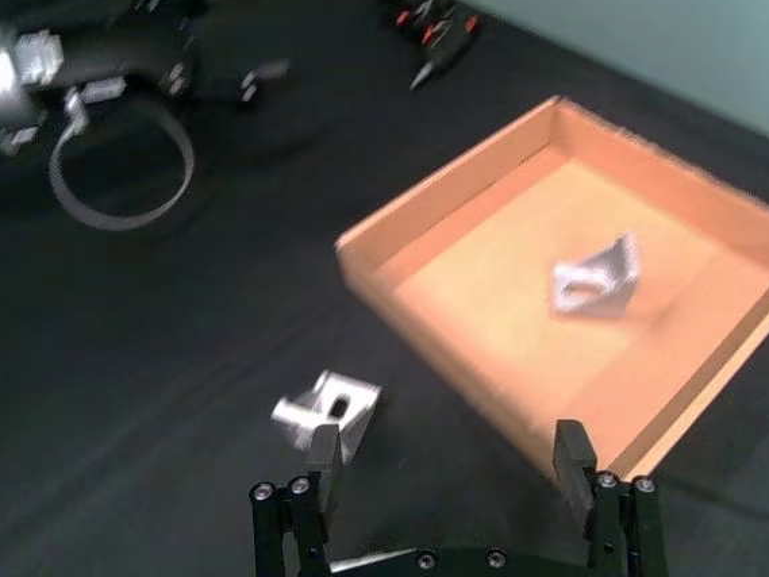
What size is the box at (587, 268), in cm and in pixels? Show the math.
True span ≈ 20.1 cm
Endpoints: (458, 157), (722, 385)
Span in pixels = √((722 - 458)² + (385 - 157)²) = 349 px
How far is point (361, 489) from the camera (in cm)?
26.4
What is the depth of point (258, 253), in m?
0.366
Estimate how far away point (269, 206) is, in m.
0.395
